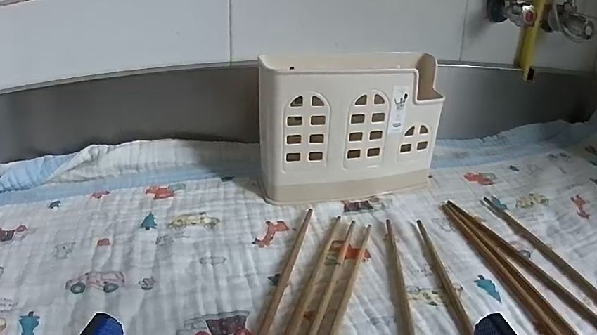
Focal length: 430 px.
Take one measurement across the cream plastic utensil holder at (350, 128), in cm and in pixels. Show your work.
True size ≈ 15.3 cm
Opposite edges: (349, 56), (352, 198)
Size in the image = √((352 − 349)² + (198 − 56)²) = 142 px
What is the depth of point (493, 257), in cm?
36.9
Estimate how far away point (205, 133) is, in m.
0.526
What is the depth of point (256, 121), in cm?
53.5
